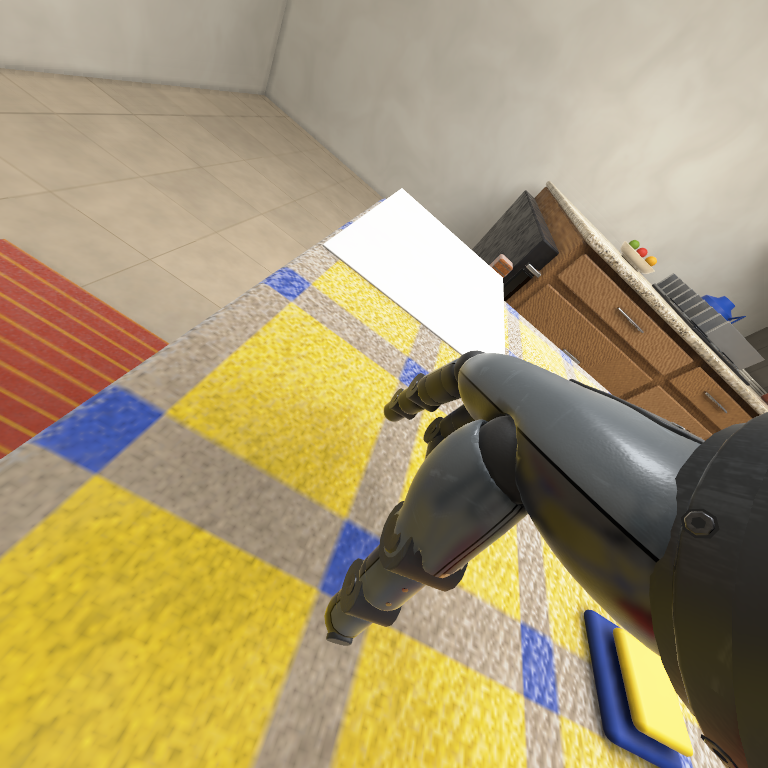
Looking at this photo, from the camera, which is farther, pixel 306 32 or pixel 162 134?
pixel 306 32

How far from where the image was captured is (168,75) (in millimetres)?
1762

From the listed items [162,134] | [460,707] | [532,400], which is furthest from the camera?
[162,134]

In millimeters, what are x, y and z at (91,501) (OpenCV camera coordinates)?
(-133, 53, 137)

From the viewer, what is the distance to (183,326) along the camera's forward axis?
3.392 feet

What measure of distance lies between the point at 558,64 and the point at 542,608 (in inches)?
120.22

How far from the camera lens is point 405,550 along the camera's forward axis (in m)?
0.09

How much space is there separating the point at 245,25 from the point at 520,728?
329.6cm

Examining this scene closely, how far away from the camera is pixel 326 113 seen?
2496 mm

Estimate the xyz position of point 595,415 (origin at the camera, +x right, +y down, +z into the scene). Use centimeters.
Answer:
(4.6, 0.7, 6.6)

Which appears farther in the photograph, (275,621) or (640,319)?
(640,319)

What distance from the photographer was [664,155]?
2.12 m

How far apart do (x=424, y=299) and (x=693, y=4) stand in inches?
116.29

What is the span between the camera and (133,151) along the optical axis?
53.02 inches

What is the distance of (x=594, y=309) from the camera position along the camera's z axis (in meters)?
1.39

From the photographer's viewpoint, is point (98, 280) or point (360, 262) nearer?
point (360, 262)

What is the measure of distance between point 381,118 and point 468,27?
0.75 m

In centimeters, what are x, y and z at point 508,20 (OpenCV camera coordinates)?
(79.6, -232.5, 193.3)

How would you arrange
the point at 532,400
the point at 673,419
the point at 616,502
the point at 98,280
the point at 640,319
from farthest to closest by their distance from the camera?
the point at 673,419 > the point at 640,319 > the point at 98,280 > the point at 532,400 > the point at 616,502

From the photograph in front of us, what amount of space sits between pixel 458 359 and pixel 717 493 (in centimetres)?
10.3

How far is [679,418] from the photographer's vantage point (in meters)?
1.62

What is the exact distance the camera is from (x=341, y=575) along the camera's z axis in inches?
7.01

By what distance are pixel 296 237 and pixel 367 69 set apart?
1680mm
